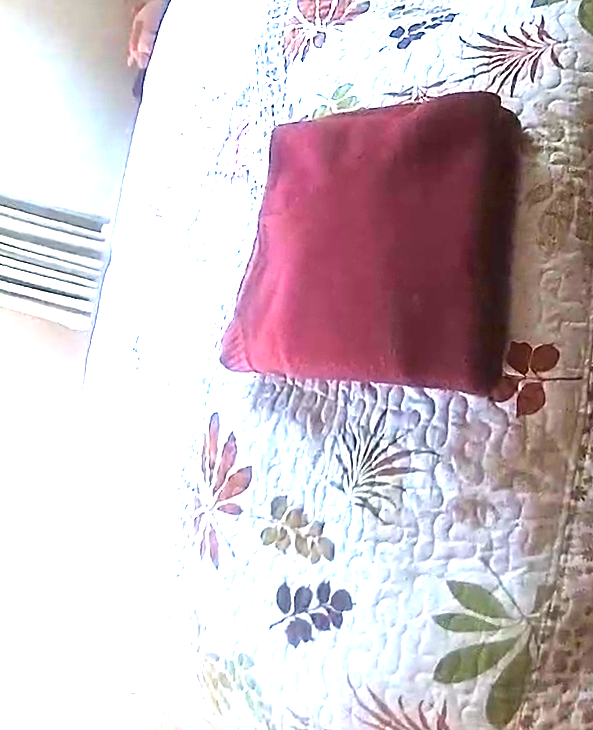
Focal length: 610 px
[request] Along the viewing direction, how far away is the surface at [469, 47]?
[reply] 49.7 cm
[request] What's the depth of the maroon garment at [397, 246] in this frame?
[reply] 46.2 cm
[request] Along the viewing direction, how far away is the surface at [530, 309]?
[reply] 43.4 cm
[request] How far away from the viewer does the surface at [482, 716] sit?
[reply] 41.3 cm
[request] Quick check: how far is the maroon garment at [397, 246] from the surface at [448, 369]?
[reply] 10.4 cm
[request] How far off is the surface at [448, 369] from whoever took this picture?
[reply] 43.9 cm
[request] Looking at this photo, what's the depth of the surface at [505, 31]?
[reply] 47.5 cm
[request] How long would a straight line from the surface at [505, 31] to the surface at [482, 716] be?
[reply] 60.1 cm
